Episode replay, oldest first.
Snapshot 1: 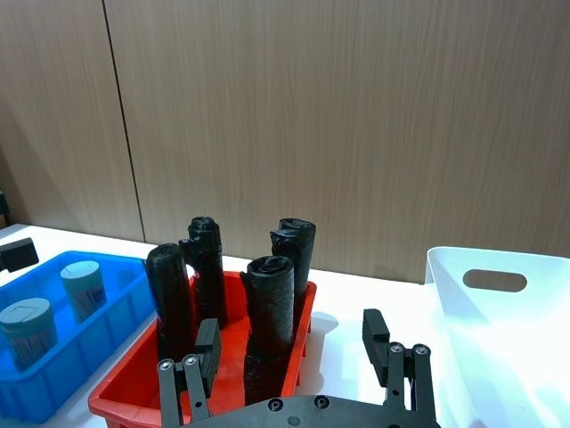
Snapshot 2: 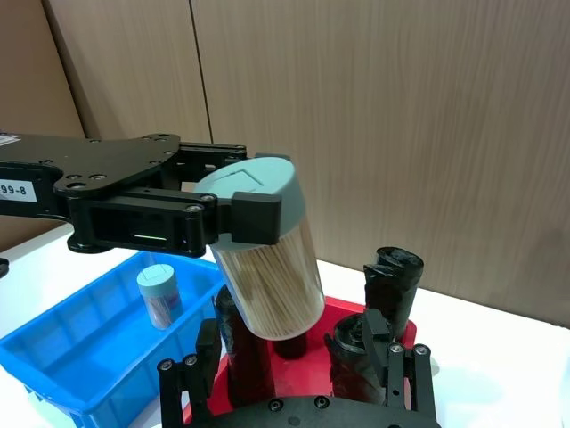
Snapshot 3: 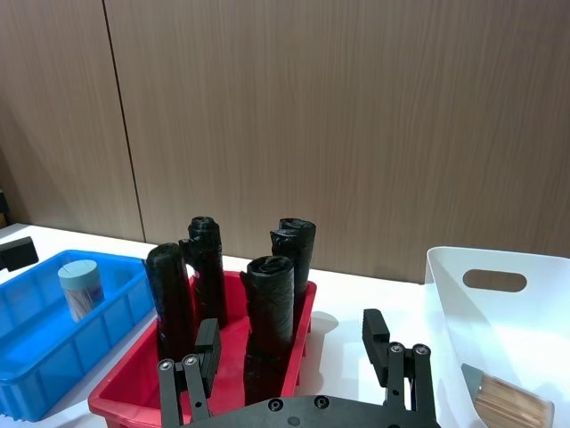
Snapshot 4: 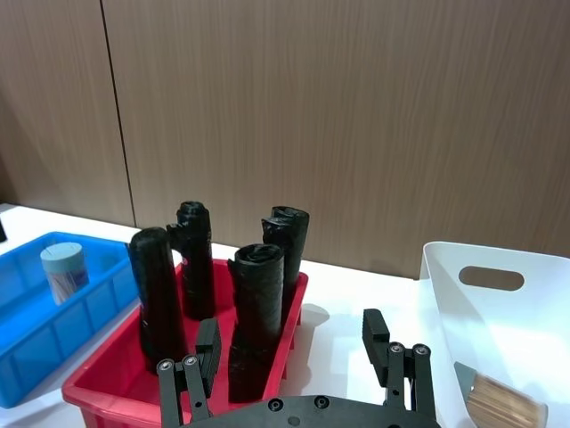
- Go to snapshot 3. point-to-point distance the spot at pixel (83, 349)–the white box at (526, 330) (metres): 0.572
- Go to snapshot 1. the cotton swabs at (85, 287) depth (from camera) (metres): 0.485
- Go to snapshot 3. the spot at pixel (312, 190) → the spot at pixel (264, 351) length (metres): 0.318
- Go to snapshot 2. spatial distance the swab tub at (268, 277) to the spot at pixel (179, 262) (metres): 0.420
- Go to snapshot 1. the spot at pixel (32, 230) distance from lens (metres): 0.842
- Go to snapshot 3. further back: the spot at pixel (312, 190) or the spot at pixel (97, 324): spot at pixel (312, 190)
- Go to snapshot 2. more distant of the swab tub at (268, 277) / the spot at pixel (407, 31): spot at pixel (407, 31)
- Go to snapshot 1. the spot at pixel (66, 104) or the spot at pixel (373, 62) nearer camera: spot at pixel (373, 62)
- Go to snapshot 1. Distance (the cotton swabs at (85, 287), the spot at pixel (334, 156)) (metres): 0.421
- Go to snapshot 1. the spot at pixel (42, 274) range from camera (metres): 0.527
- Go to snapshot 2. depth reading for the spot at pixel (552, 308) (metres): 0.463
